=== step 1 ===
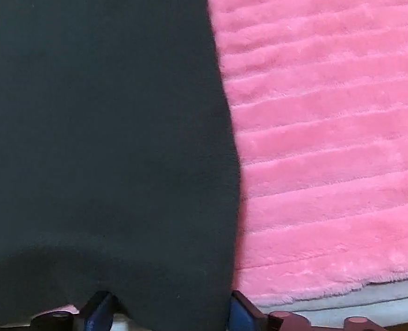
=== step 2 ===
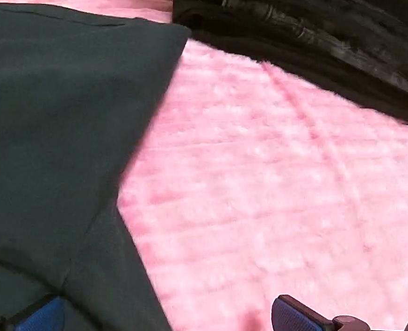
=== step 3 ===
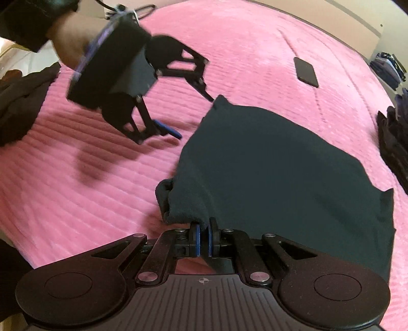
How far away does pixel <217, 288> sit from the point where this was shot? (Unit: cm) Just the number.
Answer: 5.6
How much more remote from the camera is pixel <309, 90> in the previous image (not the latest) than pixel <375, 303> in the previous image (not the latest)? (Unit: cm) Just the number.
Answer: 8.2
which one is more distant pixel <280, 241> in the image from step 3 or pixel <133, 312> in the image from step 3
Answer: pixel <280, 241> in the image from step 3
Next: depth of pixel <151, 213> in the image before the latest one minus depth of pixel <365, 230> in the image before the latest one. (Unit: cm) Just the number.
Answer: -3.8
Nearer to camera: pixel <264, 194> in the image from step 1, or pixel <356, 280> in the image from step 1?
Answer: pixel <356, 280> in the image from step 1
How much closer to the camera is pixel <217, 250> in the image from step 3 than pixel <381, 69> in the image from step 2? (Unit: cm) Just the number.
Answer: 18.8
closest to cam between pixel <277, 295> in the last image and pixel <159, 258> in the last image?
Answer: pixel <277, 295> in the last image
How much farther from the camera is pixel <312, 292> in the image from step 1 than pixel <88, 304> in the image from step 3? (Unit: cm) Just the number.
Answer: 9.0
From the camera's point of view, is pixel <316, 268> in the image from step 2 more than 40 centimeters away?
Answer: No.
